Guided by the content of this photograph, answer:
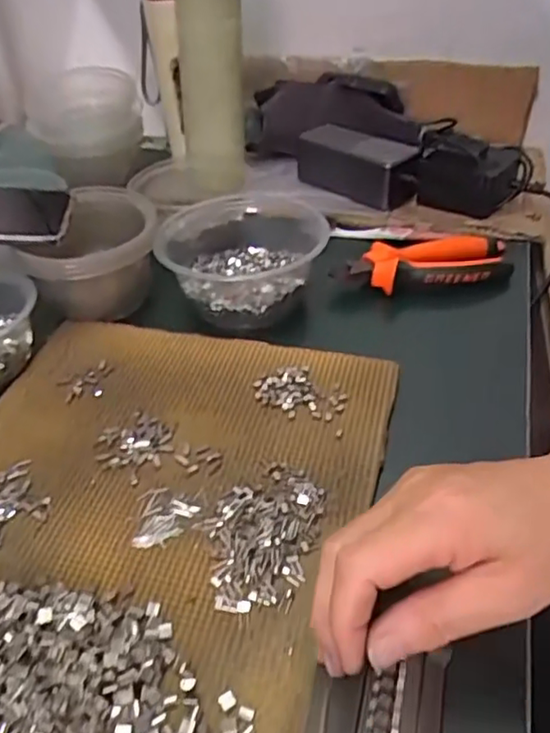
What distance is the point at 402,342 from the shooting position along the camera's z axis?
539 mm

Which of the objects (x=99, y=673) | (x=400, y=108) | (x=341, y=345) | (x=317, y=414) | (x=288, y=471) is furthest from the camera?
(x=400, y=108)

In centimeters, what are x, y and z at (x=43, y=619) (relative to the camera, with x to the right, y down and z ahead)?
(-11.4, 12.4, 29.0)

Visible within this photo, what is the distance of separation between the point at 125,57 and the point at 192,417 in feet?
2.04

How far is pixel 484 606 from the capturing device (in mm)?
229

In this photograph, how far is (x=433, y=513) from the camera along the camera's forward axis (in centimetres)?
22.8

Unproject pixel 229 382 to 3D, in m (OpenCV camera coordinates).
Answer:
(-0.032, 0.011, 0.421)

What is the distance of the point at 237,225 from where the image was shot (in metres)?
0.56

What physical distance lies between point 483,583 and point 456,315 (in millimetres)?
335

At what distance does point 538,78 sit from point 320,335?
404 mm

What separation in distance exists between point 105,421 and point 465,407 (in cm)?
33.2

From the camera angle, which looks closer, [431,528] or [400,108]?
[431,528]

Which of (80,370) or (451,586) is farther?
(80,370)

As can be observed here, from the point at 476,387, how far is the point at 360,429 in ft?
0.72

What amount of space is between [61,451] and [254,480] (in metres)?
0.13

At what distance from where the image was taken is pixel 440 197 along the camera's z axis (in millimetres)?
589

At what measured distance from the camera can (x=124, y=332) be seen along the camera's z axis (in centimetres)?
47.5

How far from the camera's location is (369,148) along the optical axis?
610 mm

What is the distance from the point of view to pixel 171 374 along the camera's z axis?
43.2 centimetres

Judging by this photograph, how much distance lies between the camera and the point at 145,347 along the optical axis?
0.46m

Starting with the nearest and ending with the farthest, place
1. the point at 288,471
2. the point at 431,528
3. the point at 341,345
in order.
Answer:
the point at 431,528 → the point at 288,471 → the point at 341,345

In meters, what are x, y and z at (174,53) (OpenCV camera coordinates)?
(-0.102, -0.317, 0.620)
